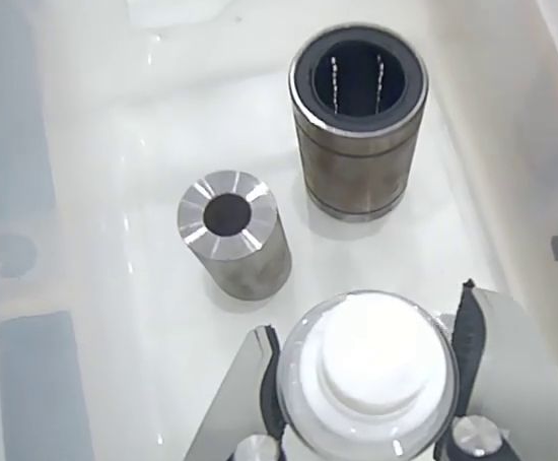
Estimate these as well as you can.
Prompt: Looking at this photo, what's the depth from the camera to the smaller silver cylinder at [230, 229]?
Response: 20.7 centimetres

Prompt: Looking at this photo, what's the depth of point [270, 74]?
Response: 28.3 centimetres

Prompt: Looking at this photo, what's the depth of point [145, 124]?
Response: 28.1 centimetres

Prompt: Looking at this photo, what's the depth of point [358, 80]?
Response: 21.0 centimetres

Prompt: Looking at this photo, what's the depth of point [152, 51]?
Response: 27.0 centimetres

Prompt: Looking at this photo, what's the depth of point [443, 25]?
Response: 24.8 centimetres

